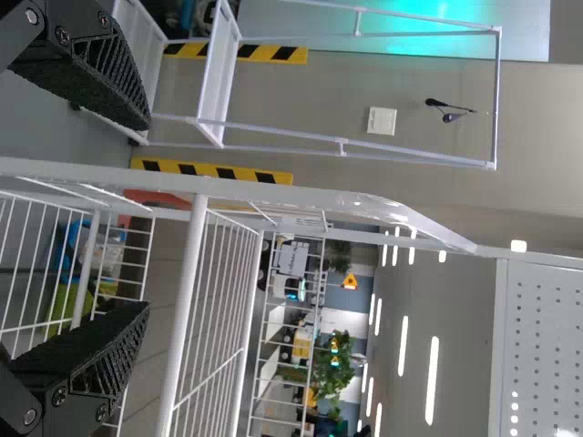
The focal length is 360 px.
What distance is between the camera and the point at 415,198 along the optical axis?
1.514 metres

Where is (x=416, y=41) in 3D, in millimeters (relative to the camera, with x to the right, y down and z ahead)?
(574, -793, 1620)

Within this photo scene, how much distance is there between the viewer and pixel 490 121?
152.4 cm

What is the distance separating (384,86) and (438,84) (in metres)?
0.234

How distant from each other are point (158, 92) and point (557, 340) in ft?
5.960

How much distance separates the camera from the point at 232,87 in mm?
1721

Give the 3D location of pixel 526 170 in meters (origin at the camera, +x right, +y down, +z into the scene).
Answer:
(0.979, -0.184, 1.471)

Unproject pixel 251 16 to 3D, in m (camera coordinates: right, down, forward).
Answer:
(-0.193, -0.988, 1.769)

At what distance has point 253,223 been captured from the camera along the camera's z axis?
54.9 centimetres

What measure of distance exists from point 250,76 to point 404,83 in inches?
28.29

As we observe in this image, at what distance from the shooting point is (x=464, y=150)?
59.76 inches

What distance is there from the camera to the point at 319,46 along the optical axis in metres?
1.690

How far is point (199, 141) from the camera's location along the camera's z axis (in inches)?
66.54

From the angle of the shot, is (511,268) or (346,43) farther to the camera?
(346,43)

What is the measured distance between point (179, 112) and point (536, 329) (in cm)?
166.2

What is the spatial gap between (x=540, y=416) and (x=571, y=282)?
0.182 meters

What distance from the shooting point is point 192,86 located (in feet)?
5.739

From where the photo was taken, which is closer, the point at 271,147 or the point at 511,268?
the point at 511,268

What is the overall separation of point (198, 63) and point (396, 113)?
99.2 cm

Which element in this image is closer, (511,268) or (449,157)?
(511,268)

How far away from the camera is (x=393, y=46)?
163.2 cm
